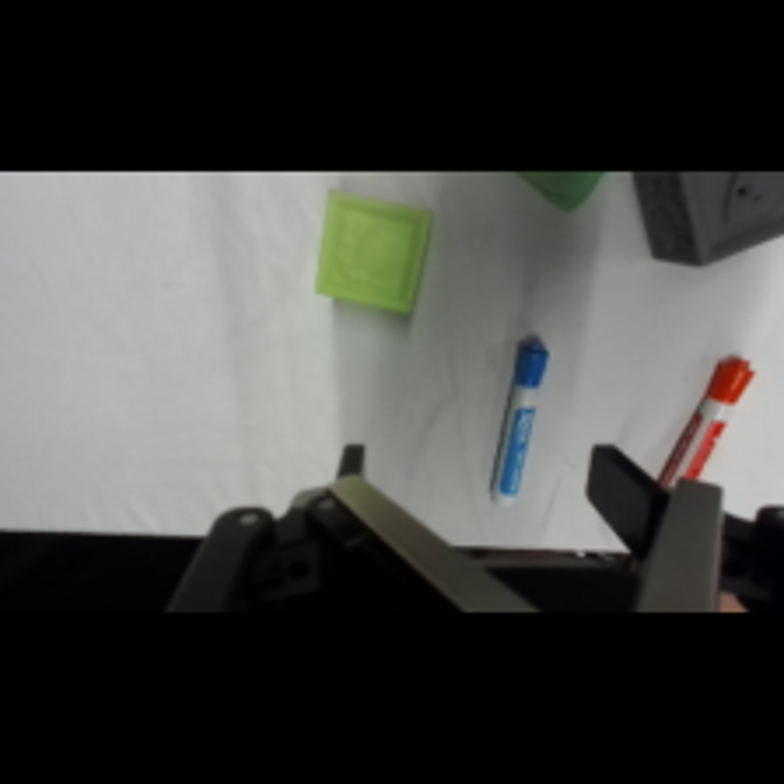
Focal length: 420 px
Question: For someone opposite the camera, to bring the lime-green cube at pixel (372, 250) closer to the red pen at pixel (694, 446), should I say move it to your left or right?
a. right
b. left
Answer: b

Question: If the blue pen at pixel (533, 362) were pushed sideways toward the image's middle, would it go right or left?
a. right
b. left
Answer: b

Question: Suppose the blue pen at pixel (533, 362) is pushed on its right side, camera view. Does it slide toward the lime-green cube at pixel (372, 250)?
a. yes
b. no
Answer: a

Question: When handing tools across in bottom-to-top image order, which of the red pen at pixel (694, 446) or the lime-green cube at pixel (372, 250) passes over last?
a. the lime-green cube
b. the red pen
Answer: a

